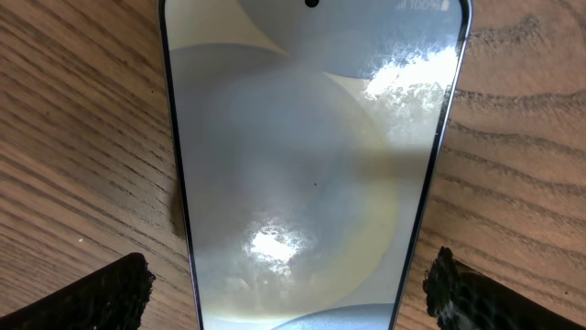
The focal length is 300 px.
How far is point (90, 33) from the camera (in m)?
0.08
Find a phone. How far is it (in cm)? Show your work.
Pixel: (311, 156)
Edges: (178, 165), (435, 165)
Span in pixels = 435 - 178 = 257 px
Physical span ≈ 7.7 cm
Depth = focal length · physical span / span in pixels = 300 · 7.7 / 257 = 9.0 cm
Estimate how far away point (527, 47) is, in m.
0.08
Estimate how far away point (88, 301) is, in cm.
6.9
